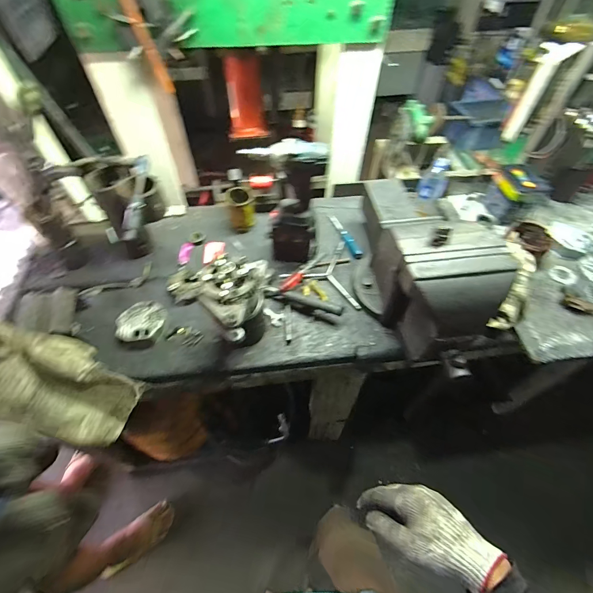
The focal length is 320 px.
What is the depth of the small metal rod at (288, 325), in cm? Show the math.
Edges: (287, 305), (288, 345)
True size parallel to the image plane ~ 9.9 cm
Apparent size = sqrt((288 - 287)**2 + (345 - 305)**2) = 40 px
Depth = focal length * true size / apparent size = 320 * 9.9 / 40 = 79.2 cm
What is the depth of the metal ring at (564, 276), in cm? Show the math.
Edges: (549, 269), (575, 282)
True size parallel to the image plane ~ 7.8 cm
Apparent size = sqrt((575 - 549)**2 + (282 - 269)**2) = 29 px
Depth = focal length * true size / apparent size = 320 * 7.8 / 29 = 86.1 cm
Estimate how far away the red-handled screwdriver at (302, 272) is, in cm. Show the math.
Edges: (280, 290), (320, 253)
True size parallel to the image plane ~ 15.0 cm
Apparent size = sqrt((320 - 280)**2 + (290 - 253)**2) = 54 px
Depth = focal length * true size / apparent size = 320 * 15.0 / 54 = 88.9 cm
